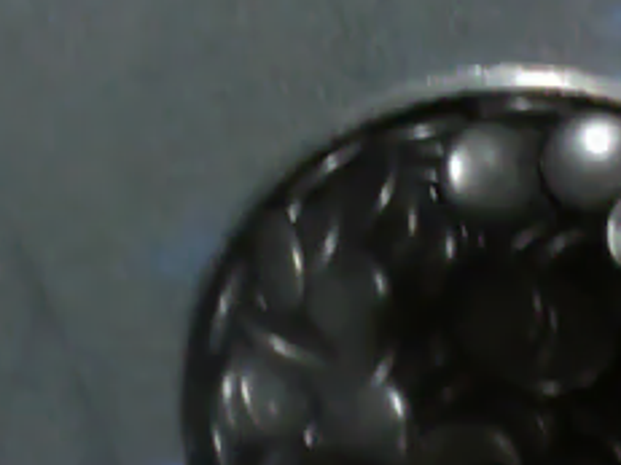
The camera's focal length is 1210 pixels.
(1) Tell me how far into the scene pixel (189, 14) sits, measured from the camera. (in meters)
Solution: around 0.276 m
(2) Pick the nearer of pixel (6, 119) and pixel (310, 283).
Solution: pixel (310, 283)
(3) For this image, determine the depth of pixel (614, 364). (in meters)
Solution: around 0.230 m
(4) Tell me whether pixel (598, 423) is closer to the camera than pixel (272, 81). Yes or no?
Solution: yes
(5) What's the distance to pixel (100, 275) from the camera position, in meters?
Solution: around 0.288 m
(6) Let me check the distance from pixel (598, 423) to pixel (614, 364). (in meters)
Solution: around 0.012 m
